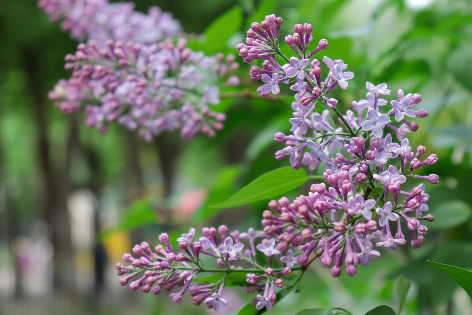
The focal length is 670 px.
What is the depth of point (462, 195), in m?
0.48
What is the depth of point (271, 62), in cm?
32.4
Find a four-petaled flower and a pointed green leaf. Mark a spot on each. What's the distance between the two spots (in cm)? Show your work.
Four-petaled flower: at (375, 122), depth ≈ 31.6 cm
Pointed green leaf: at (267, 186), depth ≈ 33.7 cm
Offset in the image plane ≈ 5.9 cm
Depth offset = 33.7 − 31.6 = 2.1 cm
Total distance = √(offset in the image plane² + depth offset²) = √(5.9² + 2.1²) = 6.3 cm
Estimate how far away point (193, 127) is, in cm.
45.6
